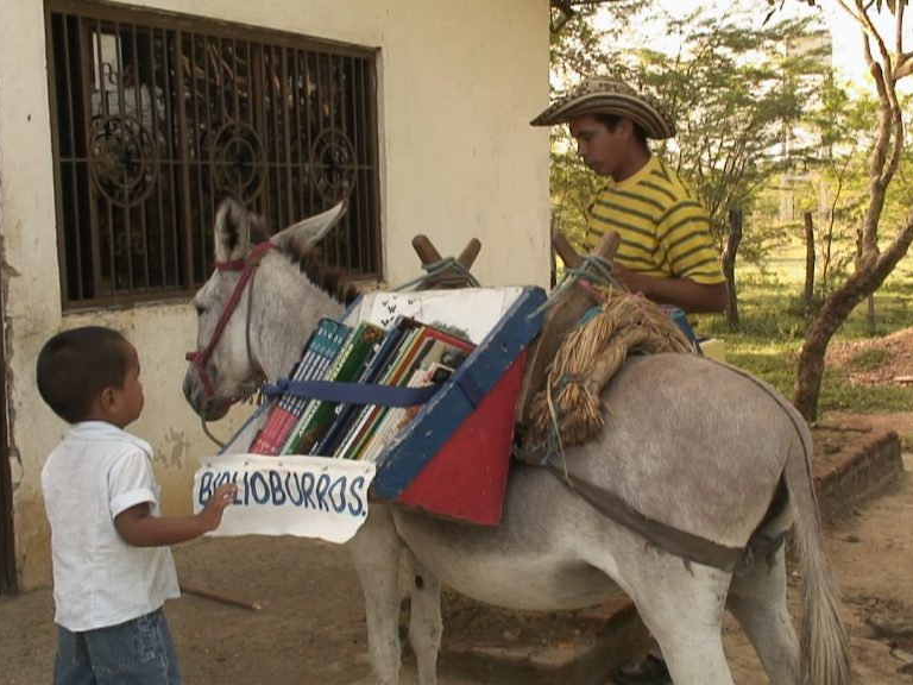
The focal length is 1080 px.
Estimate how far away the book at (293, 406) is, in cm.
288.1
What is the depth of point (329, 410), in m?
2.789
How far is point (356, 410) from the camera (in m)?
2.738
